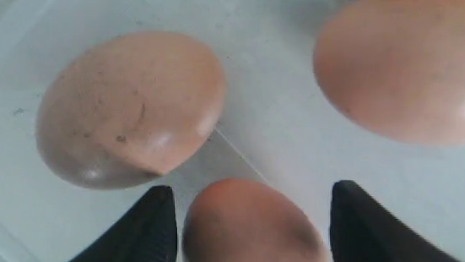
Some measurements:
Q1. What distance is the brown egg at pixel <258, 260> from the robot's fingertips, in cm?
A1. 1.5 cm

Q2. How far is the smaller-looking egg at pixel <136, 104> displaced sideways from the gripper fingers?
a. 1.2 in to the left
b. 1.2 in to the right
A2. a

